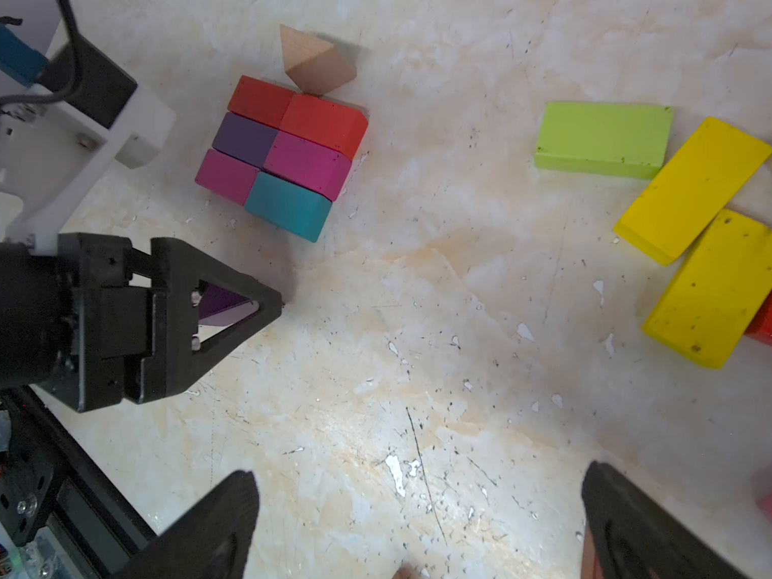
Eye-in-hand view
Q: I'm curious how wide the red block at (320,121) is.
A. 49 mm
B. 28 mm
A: B. 28 mm
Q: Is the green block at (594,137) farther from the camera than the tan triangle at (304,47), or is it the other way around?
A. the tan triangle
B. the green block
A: A. the tan triangle
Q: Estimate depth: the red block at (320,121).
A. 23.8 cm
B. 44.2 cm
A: A. 23.8 cm
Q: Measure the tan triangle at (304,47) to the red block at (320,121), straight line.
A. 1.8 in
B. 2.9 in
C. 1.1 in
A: A. 1.8 in
